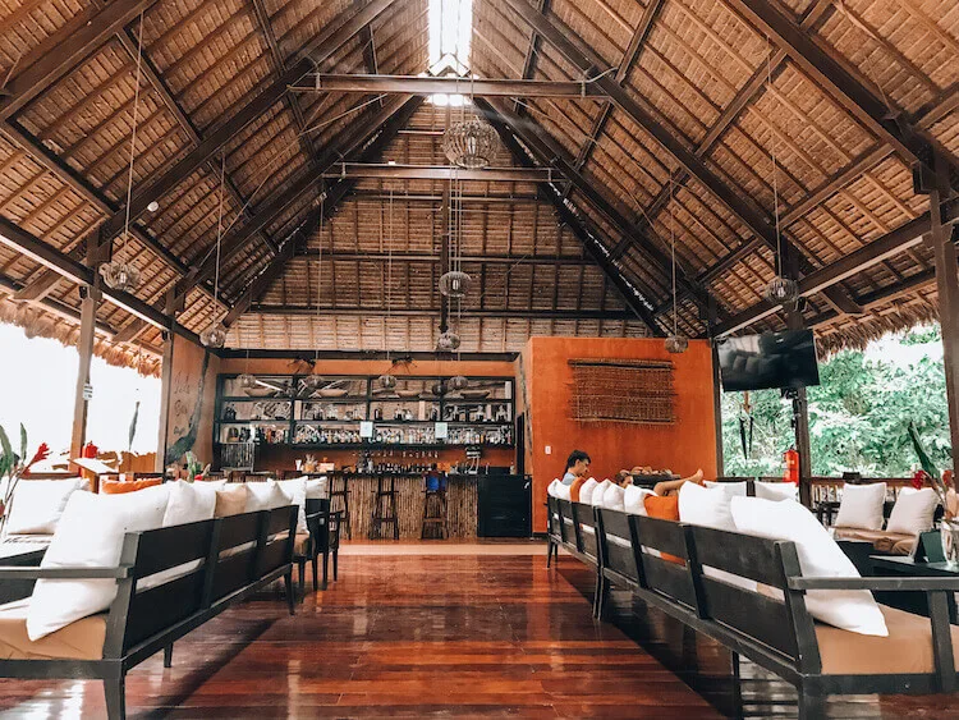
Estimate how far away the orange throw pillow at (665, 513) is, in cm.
355.5
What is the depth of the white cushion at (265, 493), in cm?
439.1
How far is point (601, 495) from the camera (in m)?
4.750
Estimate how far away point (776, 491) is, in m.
4.453
